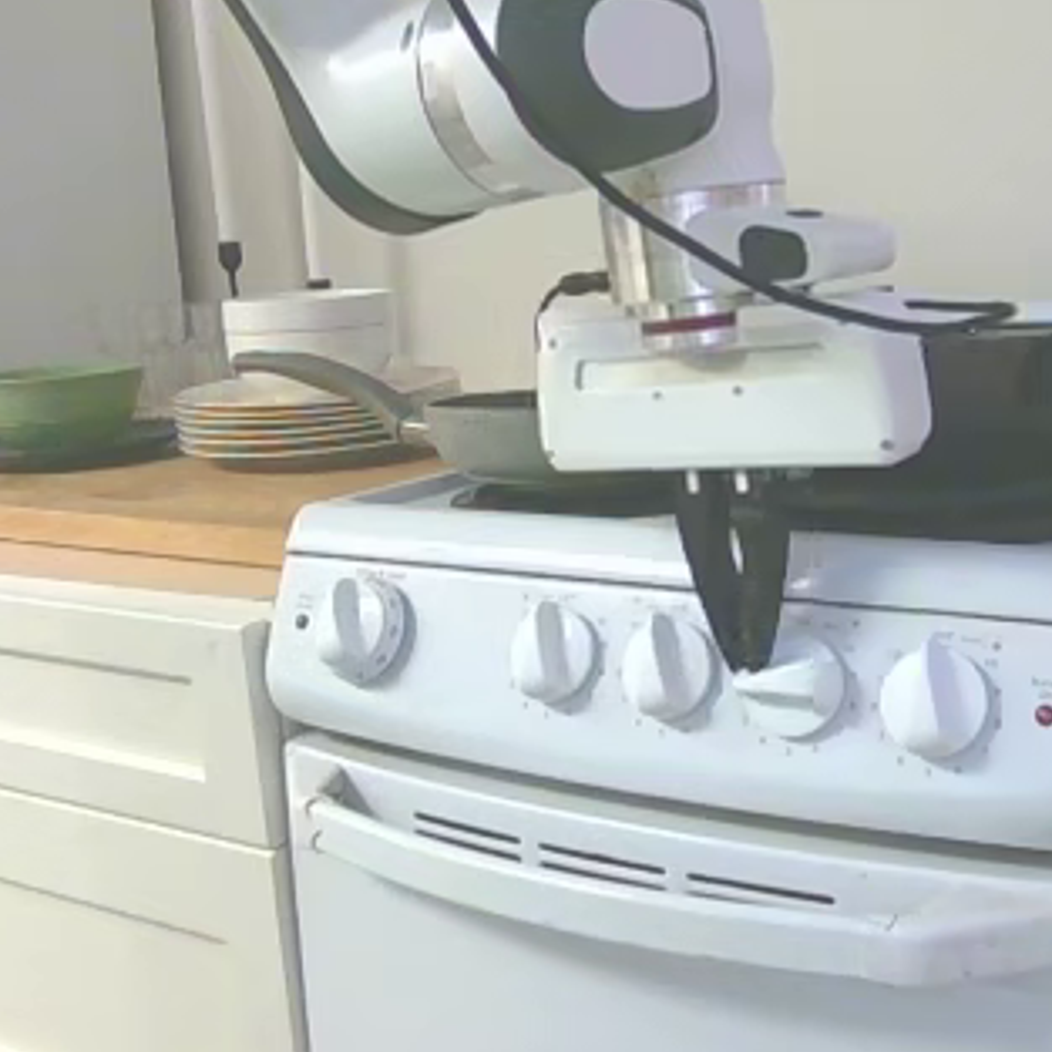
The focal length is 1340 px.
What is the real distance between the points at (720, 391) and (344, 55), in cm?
21.3
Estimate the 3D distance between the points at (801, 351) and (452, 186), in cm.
16.1
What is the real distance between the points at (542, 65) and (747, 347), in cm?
16.2
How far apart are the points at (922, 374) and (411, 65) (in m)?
0.245
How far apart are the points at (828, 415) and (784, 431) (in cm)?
2.4
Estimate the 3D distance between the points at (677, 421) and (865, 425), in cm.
9.8
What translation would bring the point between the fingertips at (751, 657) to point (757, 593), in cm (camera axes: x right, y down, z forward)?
0.2, -3.3, -2.0
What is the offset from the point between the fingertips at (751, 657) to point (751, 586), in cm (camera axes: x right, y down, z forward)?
-0.1, -3.6, -2.0
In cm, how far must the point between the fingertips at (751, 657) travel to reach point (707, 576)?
4.5
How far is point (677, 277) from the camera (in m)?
0.574
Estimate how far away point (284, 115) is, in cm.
56.8
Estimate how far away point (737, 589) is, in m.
0.618
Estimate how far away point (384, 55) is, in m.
0.530
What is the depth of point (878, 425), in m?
0.553
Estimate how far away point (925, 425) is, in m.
0.571
